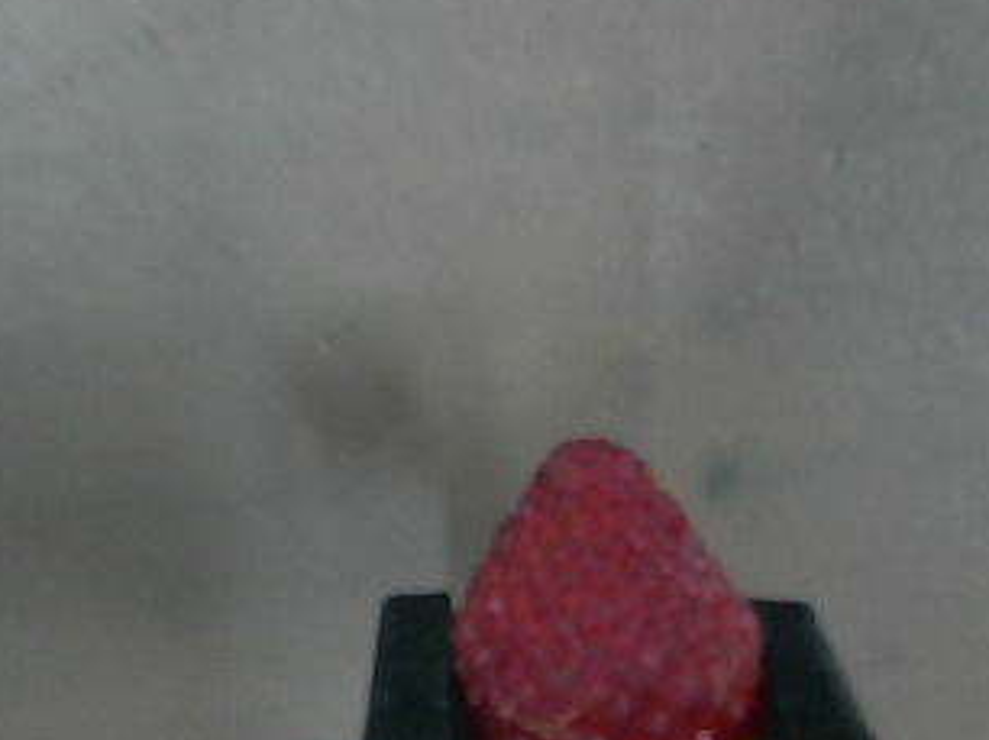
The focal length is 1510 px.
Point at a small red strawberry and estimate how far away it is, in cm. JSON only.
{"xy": [612, 634], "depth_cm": 13.5}
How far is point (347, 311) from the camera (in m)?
0.161
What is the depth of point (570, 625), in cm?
13.6
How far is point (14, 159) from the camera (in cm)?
15.4
